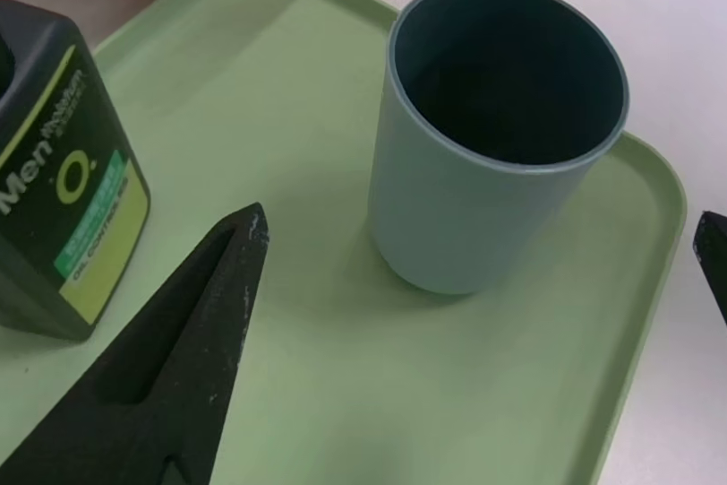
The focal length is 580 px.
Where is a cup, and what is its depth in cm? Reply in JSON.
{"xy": [505, 100], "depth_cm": 21.4}
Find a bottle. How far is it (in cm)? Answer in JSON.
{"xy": [7, 190], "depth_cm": 13.9}
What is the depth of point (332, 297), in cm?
23.5
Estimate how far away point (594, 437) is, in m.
0.23
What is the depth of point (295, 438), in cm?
20.8
